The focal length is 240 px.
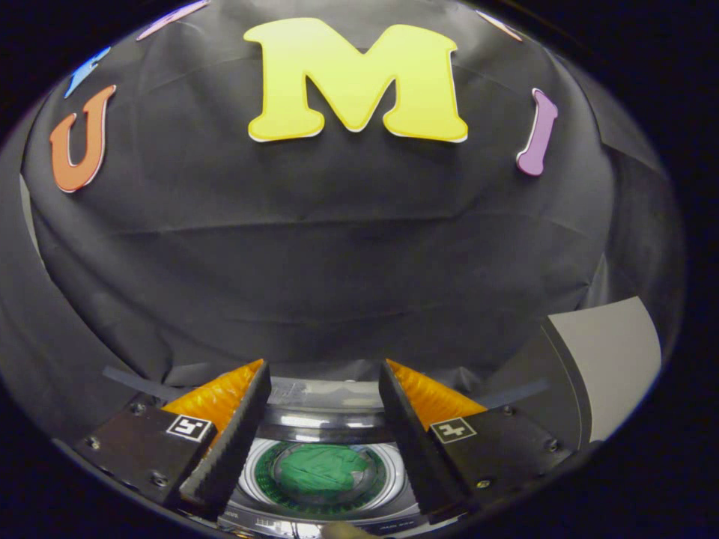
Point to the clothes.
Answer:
(320, 468)

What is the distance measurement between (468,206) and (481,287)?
258 millimetres

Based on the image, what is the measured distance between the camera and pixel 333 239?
437 mm

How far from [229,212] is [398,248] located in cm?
32.6

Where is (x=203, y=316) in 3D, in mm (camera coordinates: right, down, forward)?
(-405, 142, 526)

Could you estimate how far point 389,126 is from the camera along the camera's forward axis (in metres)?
0.315

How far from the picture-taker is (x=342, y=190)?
38.1 centimetres

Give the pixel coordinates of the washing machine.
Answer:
[324, 419]

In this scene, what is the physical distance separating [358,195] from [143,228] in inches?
17.72

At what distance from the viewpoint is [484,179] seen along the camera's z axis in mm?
394

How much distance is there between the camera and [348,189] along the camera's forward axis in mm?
381

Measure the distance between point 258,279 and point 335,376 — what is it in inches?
17.58

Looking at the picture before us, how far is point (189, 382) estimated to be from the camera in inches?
25.63

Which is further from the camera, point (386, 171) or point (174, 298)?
point (174, 298)

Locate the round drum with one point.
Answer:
(395, 475)

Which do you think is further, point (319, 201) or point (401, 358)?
point (401, 358)

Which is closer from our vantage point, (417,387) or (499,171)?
(417,387)

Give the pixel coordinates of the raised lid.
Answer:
(609,359)

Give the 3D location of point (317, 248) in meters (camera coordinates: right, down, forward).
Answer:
(-0.078, -0.046, 0.444)

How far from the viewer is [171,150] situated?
26.9 centimetres

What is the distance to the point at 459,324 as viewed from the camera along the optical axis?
25.50 inches
